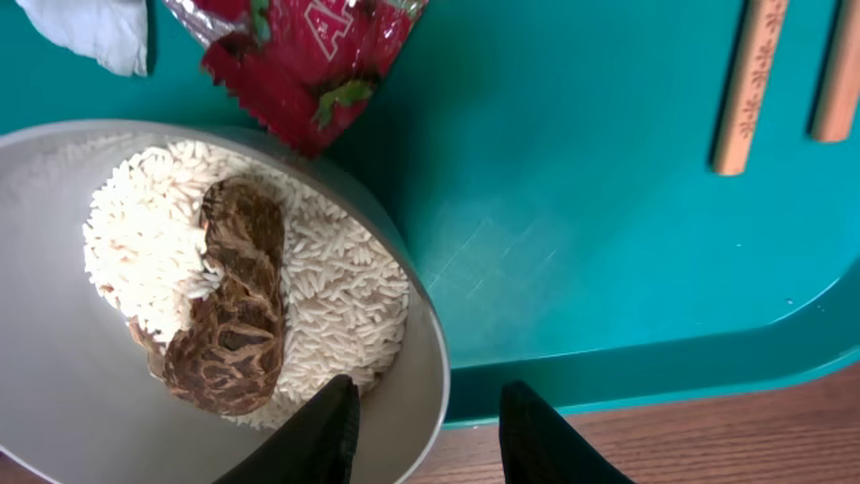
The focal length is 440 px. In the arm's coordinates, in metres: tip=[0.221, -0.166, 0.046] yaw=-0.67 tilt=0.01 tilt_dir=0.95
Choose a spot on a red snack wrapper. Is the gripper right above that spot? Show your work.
Red snack wrapper: pixel (303, 69)
Spot straight below the gripper: (427, 360)
Gap right in the image ≈ -0.024 m
Gap up in the image ≈ 0.065 m
Image right, in the arm's axes = (cos(yaw), sin(yaw)) = (cos(-0.67), sin(-0.67)) = (0.784, -0.621)
Image up, in the arm's axes = (-sin(yaw), cos(yaw)) = (0.621, 0.784)
Move = gap right × image right + gap up × image up = -0.024 × (0.784, -0.621) + 0.065 × (0.621, 0.784) = (0.022, 0.066) m
New position = tip + move = (0.221, -0.166) + (0.022, 0.066) = (0.243, -0.100) m
Distance to move = √(0.022² + 0.066²) = 0.070 m
Lined up (within 0.02 m)? 0.070 ≥ 0.02, so no
